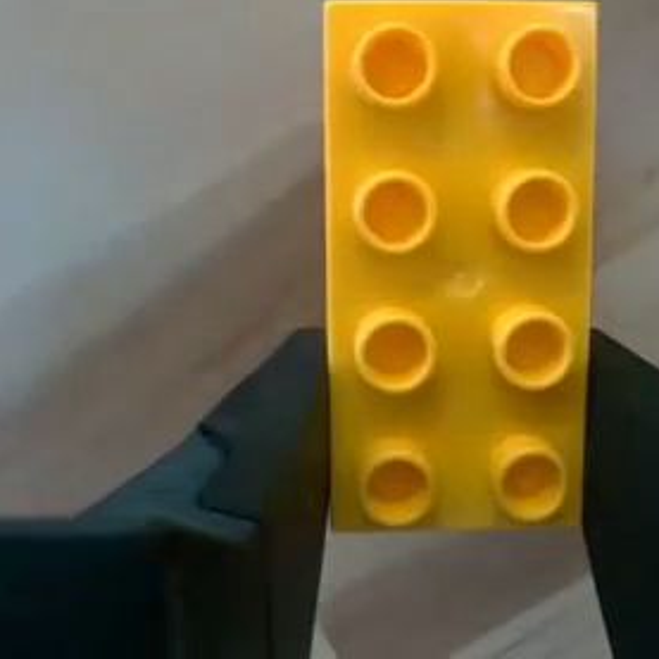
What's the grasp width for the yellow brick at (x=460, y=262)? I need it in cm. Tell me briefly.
My estimate is 3.1 cm.

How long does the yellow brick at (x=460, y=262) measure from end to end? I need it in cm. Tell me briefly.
I'd guess 6.2 cm.

